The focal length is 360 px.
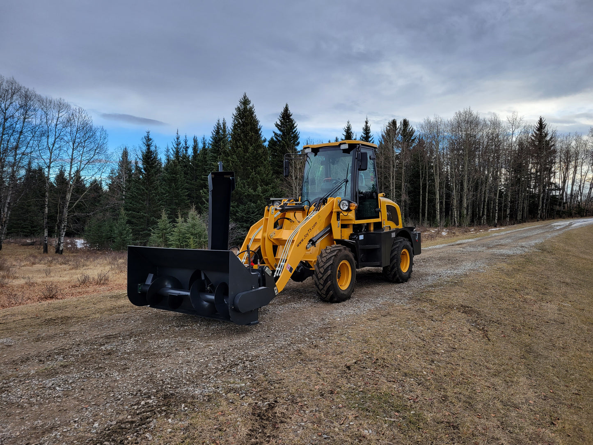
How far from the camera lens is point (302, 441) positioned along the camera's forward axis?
2.79 m

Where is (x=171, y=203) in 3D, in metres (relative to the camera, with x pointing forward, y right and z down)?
(40.69, -14.03, -2.10)

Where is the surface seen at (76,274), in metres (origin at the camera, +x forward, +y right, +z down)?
(14.32, -8.69, 2.04)

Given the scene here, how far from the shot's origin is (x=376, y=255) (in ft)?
24.8

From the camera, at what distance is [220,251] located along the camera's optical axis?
4680mm

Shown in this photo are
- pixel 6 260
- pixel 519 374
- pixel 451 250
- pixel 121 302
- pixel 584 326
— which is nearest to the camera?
pixel 519 374

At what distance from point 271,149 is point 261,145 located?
23.4 feet

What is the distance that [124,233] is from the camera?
30.5 m

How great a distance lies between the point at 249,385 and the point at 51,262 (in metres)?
20.2

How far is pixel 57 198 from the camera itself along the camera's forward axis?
96.7ft

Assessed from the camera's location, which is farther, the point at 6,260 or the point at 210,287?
the point at 6,260

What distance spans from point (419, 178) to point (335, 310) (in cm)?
4056

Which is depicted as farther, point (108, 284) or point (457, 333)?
point (108, 284)

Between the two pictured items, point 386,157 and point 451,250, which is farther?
point 386,157

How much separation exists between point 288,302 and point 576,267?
10.2 m

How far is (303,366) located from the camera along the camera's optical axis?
13.0ft

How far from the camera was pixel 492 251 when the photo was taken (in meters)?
14.0

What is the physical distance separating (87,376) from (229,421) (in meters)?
1.80

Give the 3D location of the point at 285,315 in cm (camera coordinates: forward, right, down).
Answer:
(579, -17, 149)

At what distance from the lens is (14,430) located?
9.39 ft

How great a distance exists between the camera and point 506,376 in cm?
414

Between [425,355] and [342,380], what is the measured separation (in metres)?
1.36

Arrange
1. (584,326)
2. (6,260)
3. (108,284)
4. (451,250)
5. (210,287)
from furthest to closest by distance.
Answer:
(6,260) > (451,250) > (108,284) > (584,326) > (210,287)
